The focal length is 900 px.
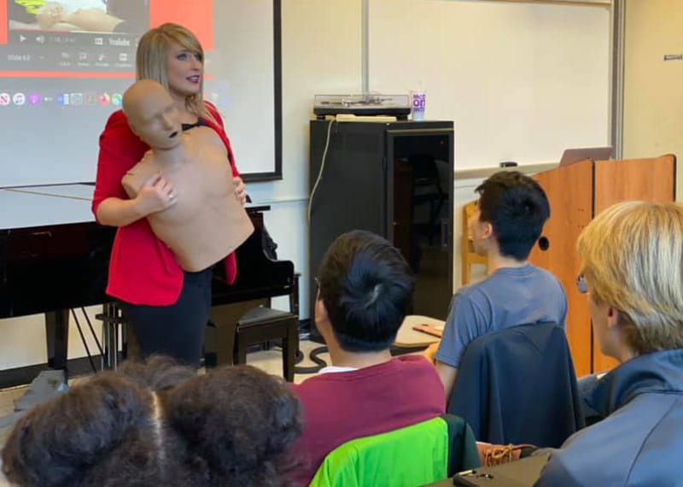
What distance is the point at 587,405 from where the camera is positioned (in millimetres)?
1709

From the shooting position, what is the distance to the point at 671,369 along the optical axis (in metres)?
1.26

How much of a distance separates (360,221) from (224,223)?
2.33m

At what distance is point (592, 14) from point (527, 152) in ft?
3.68

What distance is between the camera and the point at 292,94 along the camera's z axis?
16.0 feet

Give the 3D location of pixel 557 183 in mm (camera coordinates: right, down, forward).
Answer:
(929, -258, 3846)

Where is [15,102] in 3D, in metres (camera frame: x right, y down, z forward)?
(-1.44, -0.62, 3.96)

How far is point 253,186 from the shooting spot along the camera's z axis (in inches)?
188

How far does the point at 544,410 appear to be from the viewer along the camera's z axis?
210 centimetres

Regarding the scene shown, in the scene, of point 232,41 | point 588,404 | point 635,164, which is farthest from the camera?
point 232,41

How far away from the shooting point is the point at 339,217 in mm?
4805

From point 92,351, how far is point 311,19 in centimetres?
210

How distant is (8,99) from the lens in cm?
393

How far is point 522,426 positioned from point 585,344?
1.77m

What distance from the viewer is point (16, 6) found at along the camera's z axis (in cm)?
391

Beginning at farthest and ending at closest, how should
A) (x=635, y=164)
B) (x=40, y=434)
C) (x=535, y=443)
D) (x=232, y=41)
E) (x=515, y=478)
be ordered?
1. (x=232, y=41)
2. (x=635, y=164)
3. (x=535, y=443)
4. (x=515, y=478)
5. (x=40, y=434)

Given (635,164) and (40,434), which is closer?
(40,434)

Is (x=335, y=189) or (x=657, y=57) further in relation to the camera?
(x=657, y=57)

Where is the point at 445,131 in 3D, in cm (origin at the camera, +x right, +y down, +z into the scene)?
(55, -60, 478)

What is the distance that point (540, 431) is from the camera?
2.10 m

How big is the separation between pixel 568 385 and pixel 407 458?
798 mm

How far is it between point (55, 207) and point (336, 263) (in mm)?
2334
